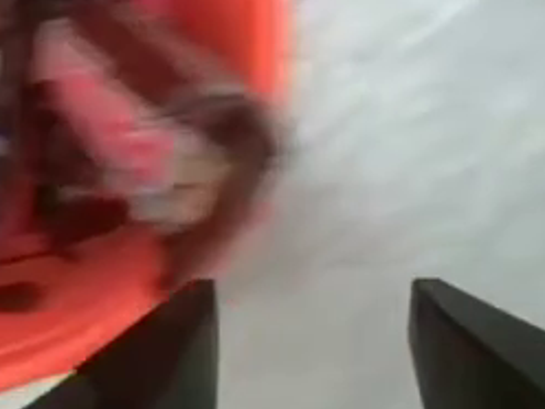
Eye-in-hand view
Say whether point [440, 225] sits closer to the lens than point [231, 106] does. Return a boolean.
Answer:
false
